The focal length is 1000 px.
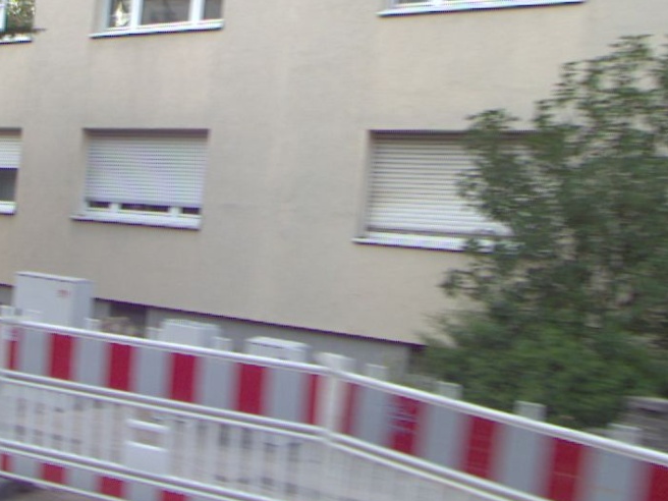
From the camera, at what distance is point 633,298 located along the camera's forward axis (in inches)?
388

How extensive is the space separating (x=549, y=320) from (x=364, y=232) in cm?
464

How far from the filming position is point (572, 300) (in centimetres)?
858

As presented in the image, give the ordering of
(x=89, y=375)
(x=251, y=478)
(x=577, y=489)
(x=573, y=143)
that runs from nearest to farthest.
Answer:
(x=577, y=489) → (x=89, y=375) → (x=251, y=478) → (x=573, y=143)

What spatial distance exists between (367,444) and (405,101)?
844 cm

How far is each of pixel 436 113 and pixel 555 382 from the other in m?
4.94

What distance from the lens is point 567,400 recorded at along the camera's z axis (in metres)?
8.12

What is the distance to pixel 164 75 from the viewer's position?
48.2 ft

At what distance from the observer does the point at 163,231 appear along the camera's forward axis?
47.4 ft

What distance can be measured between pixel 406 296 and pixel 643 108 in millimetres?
3807

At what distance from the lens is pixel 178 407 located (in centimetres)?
535

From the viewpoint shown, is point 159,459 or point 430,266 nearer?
point 159,459

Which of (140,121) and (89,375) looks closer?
(89,375)

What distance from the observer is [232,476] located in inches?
289

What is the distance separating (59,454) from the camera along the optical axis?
22.2 feet

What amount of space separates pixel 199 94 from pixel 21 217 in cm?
388

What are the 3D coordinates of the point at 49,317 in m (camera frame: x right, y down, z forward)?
(-2.89, 0.64, 9.93)

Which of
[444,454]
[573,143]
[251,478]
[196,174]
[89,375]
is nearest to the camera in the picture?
[444,454]

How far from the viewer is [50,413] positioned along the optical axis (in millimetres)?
9671

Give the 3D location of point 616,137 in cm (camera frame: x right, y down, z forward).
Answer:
(252, -98, 973)

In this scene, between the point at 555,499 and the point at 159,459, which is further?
the point at 159,459

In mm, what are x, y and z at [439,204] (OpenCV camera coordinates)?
(1243, -541, 12705)

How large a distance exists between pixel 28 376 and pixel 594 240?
196 inches
